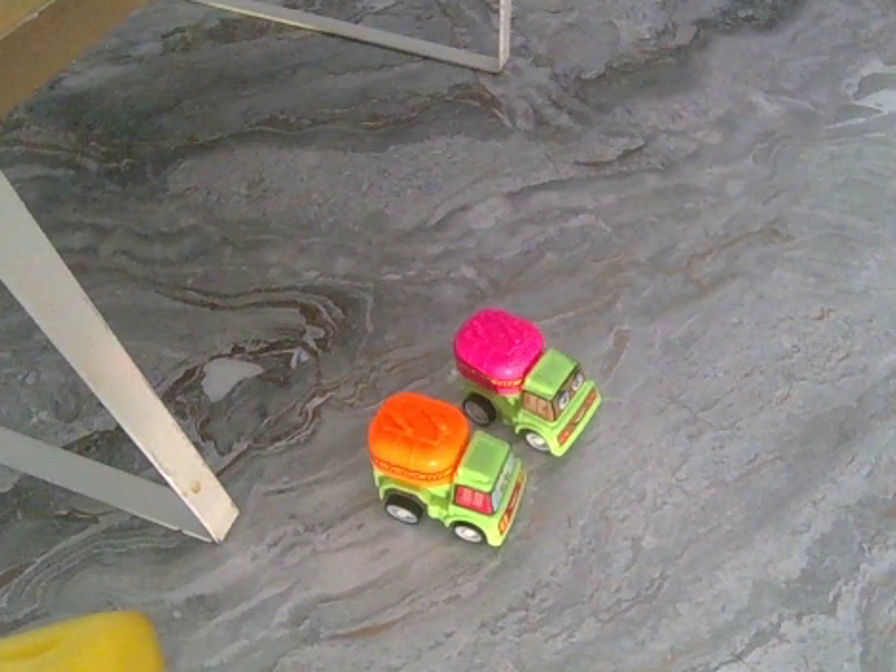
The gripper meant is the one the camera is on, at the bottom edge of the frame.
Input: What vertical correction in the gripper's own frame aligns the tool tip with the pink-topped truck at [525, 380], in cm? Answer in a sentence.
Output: Shift 4.2 cm down.
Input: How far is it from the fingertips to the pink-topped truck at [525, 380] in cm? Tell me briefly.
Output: About 16.1 cm.
